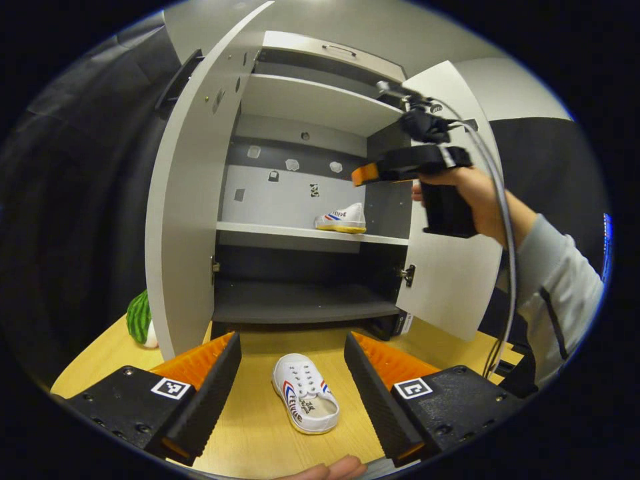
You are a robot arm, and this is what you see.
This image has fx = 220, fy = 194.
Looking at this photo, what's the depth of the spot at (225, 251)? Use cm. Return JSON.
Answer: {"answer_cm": 58.3}
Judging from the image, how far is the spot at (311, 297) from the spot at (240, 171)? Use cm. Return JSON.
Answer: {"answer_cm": 47.0}
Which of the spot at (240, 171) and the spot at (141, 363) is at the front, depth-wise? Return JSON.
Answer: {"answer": "spot at (141, 363)"}
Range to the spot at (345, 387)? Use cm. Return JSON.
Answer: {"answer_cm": 32.2}
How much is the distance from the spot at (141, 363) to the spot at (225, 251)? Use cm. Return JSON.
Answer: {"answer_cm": 42.9}
